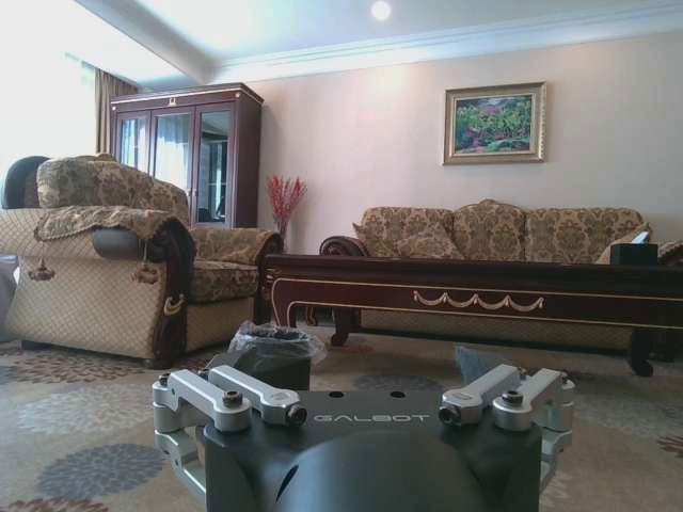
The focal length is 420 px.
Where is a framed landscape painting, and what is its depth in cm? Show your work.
Pixel: (494, 123)
Edge pixels: (446, 123), (544, 123)
Apparent size = 544 - 446 = 98 px
True size ≈ 75.7 cm
Distance from the camera = focal length × true size / apparent size = 420 × 75.7 / 98 = 324.4 cm
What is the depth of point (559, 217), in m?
2.953
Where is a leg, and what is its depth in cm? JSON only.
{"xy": [638, 357], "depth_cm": 189.3}
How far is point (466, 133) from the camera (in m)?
3.448
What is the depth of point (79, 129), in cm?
390.5
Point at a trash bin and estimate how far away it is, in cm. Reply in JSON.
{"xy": [275, 354], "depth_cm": 111.4}
